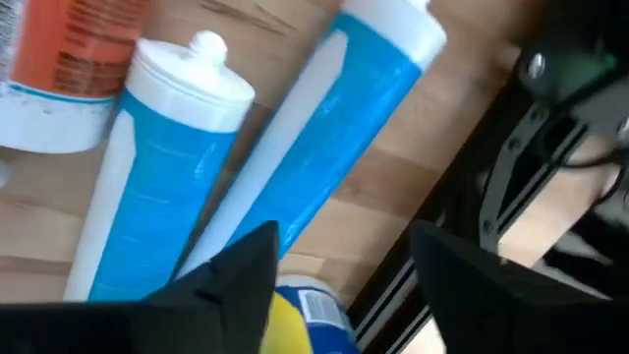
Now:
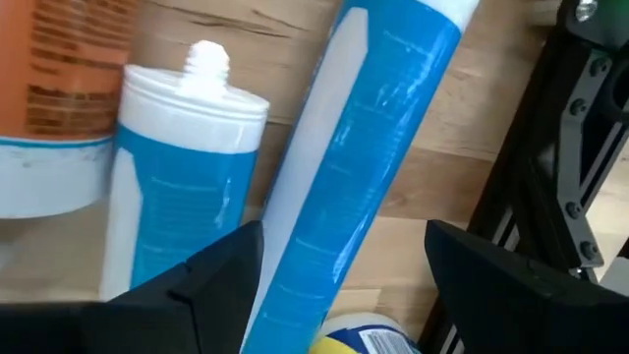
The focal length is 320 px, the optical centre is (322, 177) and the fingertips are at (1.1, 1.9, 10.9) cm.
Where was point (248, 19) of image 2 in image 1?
[250, 12]
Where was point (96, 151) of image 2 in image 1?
[102, 108]
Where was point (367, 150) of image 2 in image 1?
[329, 147]
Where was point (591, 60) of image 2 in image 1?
[533, 107]
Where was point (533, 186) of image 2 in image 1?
[465, 199]
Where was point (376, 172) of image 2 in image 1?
[334, 166]
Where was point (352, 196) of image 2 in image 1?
[311, 180]
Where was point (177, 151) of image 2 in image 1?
[169, 123]
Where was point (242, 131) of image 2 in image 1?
[226, 115]
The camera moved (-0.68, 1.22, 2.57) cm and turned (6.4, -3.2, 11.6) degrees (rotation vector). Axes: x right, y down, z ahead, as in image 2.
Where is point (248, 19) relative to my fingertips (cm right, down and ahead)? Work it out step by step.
Same point in image 1: (250, 12)
Lens distortion: small
Without the rotation = (250, 12) rotated by (-6.4, 3.2, -11.6) degrees = (245, 71)
Shift in y = 71 - 19 = 52 px
Pixels from centre = 71 - 177 = -106 px
Depth = (focal length * move down - pixels from centre * move ahead) / shift = (320 * 1.22 - (-106) * 2.57) / 52 = (390.4 - (-272.42)) / 52 = 662.82 / 52 = 12.7 cm
Right of the camera = (x - centre x) * depth / focal length = (248 - 322) * 12.7 / 320 = -2.9 cm
Down from the camera = (y - centre y) * depth / focal length = (19 - 177) * 12.7 / 320 = -6.3 cm
Offset = (right, down, depth) - fingertips = (-2.9, -6.3, 12.7) - (1.1, 1.9, 10.9) = (-4.0, -8.2, 1.8) cm
Between the fingers? no
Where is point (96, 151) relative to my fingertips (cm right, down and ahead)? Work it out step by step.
Same point in image 1: (102, 108)
Lens distortion: small
Without the rotation = (102, 108) rotated by (-6.4, 3.2, -11.6) degrees = (124, 188)
Shift in y = 188 - 151 = 37 px
Pixels from centre = 188 - 177 = 11 px
Depth = (focal length * move down - pixels from centre * move ahead) / shift = (320 * 1.22 - 11 * 2.57) / 37 = (390.4 - 28.27) / 37 = 362.13 / 37 = 9.8 cm
Right of the camera = (x - centre x) * depth / focal length = (96 - 322) * 9.8 / 320 = -6.9 cm
Down from the camera = (y - centre y) * depth / focal length = (151 - 177) * 9.8 / 320 = -0.8 cm
Offset = (right, down, depth) - fingertips = (-6.9, -0.8, 9.8) - (1.1, 1.9, 10.9) = (-8.0, -2.7, -1.1) cm
Between the fingers? no
